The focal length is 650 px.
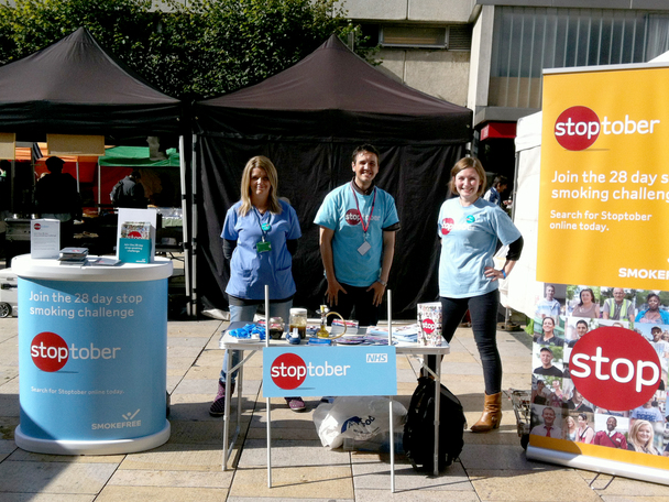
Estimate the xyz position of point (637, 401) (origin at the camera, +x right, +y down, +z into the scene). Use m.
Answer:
(1.61, 0.80, 3.46)

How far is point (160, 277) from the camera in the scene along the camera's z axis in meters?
3.72

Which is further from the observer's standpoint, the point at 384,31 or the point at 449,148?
the point at 384,31

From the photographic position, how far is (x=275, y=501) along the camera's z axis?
319 cm

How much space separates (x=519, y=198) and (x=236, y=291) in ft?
13.8

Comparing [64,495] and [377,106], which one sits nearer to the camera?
[64,495]

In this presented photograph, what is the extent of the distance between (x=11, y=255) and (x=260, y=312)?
207 inches

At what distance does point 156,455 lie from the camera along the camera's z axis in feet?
12.2

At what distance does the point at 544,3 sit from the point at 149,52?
8393 millimetres

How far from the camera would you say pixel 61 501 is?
10.3 feet

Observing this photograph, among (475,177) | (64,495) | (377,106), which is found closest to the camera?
(64,495)

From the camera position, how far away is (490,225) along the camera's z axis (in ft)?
13.4

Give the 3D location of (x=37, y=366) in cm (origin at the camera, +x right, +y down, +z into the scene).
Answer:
(-162, 63, 358)

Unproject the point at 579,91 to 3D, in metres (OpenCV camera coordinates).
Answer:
(1.33, -0.87, 3.55)

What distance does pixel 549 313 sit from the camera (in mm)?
3712

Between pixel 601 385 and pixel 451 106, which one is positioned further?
pixel 451 106

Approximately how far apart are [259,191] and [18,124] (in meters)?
4.10

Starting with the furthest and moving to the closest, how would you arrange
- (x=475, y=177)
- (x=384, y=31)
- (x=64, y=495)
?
(x=384, y=31)
(x=475, y=177)
(x=64, y=495)

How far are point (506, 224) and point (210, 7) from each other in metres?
11.6

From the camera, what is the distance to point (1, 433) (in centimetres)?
403

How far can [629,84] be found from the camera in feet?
11.2

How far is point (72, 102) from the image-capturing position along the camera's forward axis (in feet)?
22.8

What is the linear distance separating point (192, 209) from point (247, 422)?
370 centimetres
